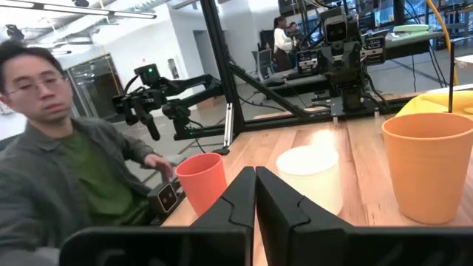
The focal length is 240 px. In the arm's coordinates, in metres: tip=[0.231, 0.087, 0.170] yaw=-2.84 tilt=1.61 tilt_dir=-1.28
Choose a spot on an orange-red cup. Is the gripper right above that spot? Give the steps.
Orange-red cup: at (201, 181)
Where the gripper would land: below the image
Offset right in the image ~ -0.089 m
Offset up in the image ~ 0.223 m
Image right, in the arm's axes = (cos(yaw), sin(yaw)) = (cos(-2.84), sin(-2.84)) = (-0.955, -0.297)
Image up, in the arm's axes = (-sin(yaw), cos(yaw)) = (0.297, -0.955)
Move = offset right * image right + offset up * image up = -0.089 * (-0.955, -0.297) + 0.223 * (0.297, -0.955) = (0.151, -0.187) m
New position = tip + move = (0.231, 0.087) + (0.151, -0.187) = (0.382, -0.100) m
Distance to move = sqrt(0.151**2 + (-0.187)**2) = 0.240 m
Lined up (within 0.02 m)? 0.240 >= 0.02, so no
